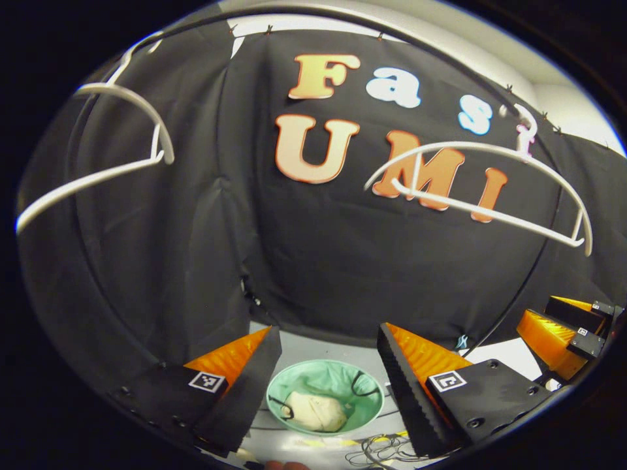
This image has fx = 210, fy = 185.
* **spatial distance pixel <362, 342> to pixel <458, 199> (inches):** 45
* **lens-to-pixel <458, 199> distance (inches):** 31
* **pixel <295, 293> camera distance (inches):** 45
